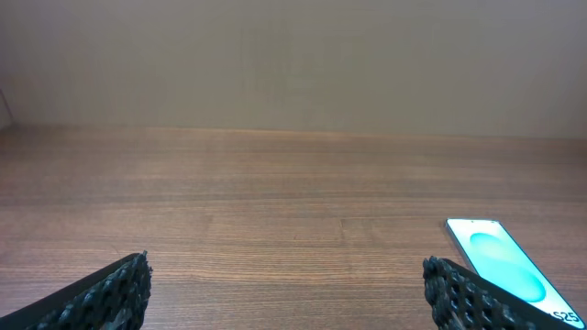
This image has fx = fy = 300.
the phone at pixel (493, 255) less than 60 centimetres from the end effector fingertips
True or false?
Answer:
True
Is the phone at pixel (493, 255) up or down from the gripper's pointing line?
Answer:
Down
